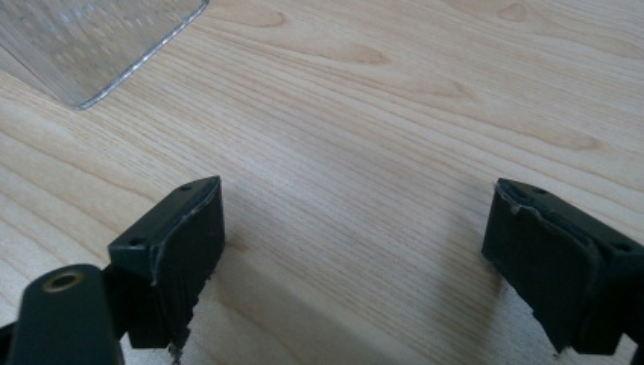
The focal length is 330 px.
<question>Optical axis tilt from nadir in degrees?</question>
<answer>27°.</answer>
